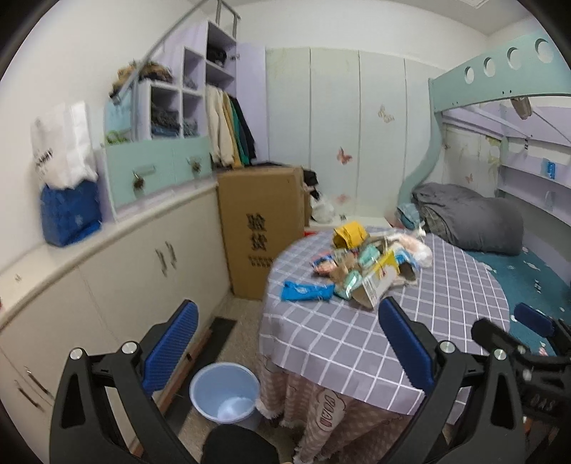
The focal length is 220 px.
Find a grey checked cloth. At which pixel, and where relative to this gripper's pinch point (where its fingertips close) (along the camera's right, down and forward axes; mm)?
(357, 339), offset (104, 114, 156)

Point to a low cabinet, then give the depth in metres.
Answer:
[107,278], 0.505 metres

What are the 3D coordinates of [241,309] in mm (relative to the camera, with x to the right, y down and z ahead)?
(-293, 464, 1354)

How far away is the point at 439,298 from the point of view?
1.122 feet

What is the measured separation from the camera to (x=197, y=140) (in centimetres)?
106.3

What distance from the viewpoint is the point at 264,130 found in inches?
63.03

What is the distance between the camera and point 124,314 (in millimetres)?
563

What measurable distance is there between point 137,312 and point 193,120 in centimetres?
111.0

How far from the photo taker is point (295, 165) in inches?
68.54

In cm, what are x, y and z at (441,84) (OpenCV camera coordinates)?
(116.4, -116.1, 102.6)

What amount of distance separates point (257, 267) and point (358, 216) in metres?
0.984

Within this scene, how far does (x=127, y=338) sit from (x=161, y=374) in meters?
0.772

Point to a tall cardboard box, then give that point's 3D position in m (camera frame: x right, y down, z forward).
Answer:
[261,228], at (-0.145, -0.053, 1.228)

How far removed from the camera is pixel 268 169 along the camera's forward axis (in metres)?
1.226

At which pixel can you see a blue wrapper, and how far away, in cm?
(305, 291), 39.6 cm

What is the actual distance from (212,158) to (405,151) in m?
1.487

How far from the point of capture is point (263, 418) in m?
0.673

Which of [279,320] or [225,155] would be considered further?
[225,155]

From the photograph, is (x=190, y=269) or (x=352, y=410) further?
(x=190, y=269)

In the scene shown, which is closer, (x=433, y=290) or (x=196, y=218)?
(x=433, y=290)

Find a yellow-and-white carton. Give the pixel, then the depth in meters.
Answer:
[380,282], 0.340 meters

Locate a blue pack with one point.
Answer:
[70,214]

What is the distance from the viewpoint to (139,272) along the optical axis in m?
0.654
